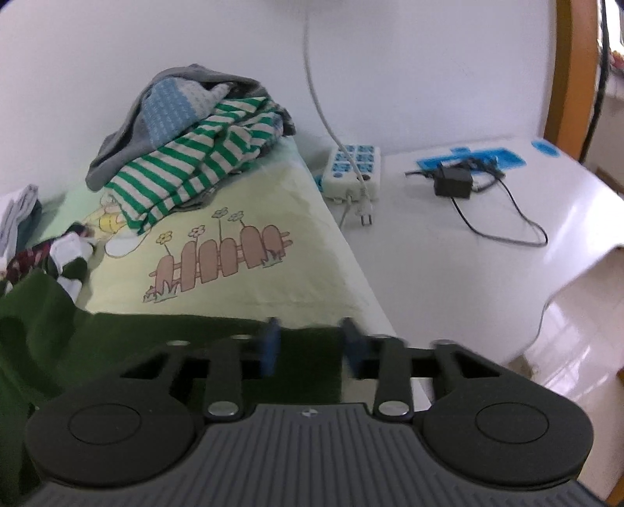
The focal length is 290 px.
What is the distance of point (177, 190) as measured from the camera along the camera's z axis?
289 mm

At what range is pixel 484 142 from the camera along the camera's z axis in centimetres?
63.0

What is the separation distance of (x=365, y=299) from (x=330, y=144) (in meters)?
0.462

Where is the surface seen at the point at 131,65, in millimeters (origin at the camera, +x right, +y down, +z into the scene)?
(-311, -325, 348)

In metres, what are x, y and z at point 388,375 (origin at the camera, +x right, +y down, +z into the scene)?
(0.020, 0.031, 0.068)

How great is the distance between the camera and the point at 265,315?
0.606ft

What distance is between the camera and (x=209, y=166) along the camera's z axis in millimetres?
297

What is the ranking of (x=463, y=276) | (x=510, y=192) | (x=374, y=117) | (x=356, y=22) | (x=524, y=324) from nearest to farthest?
(x=524, y=324) → (x=463, y=276) → (x=356, y=22) → (x=510, y=192) → (x=374, y=117)

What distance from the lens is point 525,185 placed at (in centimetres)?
47.7

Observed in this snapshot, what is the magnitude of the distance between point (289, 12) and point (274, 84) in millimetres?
144

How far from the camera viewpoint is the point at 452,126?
61.8cm

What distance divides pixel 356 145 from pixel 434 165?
16.9 cm

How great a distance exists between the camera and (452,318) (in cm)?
30.6

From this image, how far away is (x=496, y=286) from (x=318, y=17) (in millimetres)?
524

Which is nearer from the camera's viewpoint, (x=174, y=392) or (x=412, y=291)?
(x=174, y=392)

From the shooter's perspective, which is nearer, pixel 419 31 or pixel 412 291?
pixel 412 291

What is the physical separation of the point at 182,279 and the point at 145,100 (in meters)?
0.238

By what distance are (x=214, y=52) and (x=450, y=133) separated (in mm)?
571

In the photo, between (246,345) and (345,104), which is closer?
(246,345)

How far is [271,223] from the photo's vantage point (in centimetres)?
25.1

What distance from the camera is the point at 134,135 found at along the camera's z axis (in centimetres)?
30.3

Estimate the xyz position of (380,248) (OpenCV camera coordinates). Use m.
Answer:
(0.094, -0.008, 0.398)

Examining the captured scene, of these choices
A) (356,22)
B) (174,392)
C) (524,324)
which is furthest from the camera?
(356,22)
